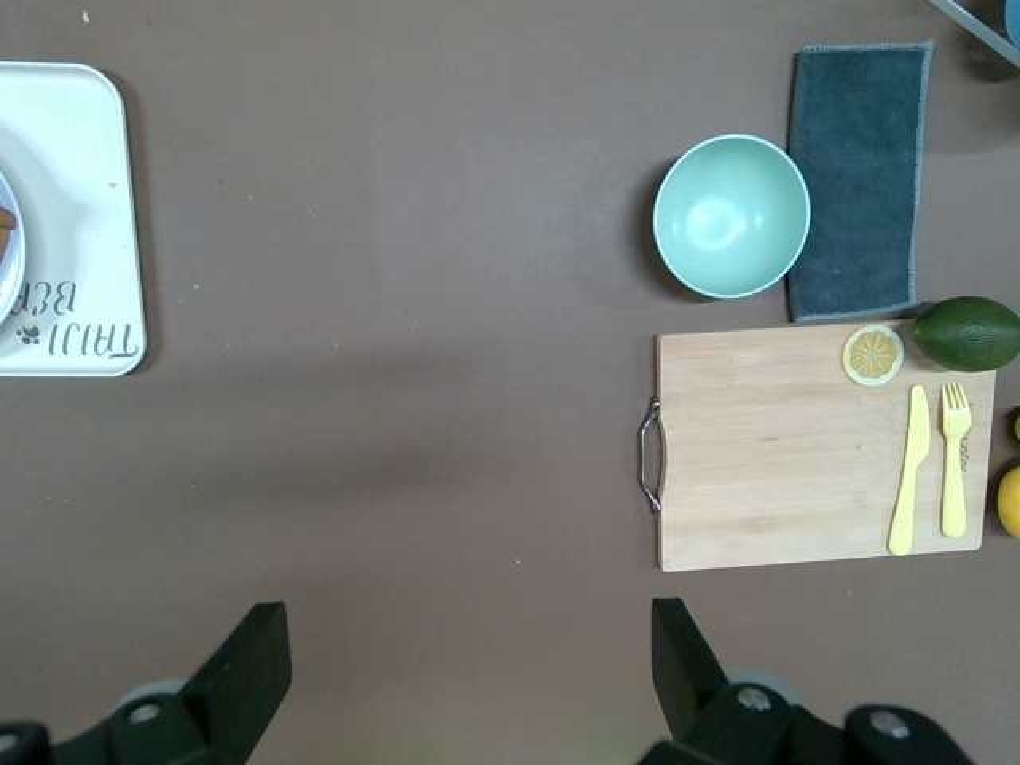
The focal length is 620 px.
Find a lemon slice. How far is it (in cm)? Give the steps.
Pixel: (872, 351)
Opposite edges: (851, 377), (895, 333)
Span in pixels = √((895 − 851)² + (377 − 333)²) = 62 px
Actual span ≈ 5.7 cm
Distance = focal length × actual span ÷ span in pixels = 620 × 5.7 ÷ 62 = 57.0 cm
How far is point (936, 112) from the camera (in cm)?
55.1
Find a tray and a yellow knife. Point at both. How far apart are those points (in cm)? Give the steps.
Tray: at (75, 322), depth ≈ 55.6 cm
Yellow knife: at (918, 426), depth ≈ 58.8 cm
Offset in the image plane ≈ 79.4 cm
Depth offset = 58.8 − 55.6 = 3.2 cm
Total distance = √(offset in the image plane² + depth offset²) = √(79.4² + 3.2²) = 79.5 cm
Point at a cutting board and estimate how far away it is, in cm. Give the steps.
Pixel: (781, 450)
Opposite edges: (664, 451), (988, 434)
Span in pixels = √((988 − 664)² + (451 − 434)²) = 324 px
Actual span ≈ 32.1 cm
Distance = focal length × actual span ÷ span in pixels = 620 × 32.1 ÷ 324 = 61.4 cm
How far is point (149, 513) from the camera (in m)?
0.59
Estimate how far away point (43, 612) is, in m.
0.60
